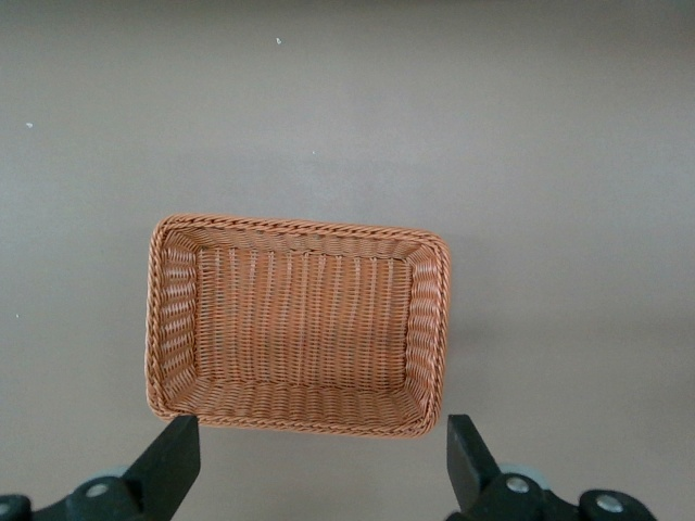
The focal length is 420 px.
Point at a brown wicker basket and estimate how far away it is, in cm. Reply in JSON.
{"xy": [305, 326], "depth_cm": 54.1}
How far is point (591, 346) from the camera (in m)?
0.551
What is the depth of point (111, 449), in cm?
55.1
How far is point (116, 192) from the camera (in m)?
0.536
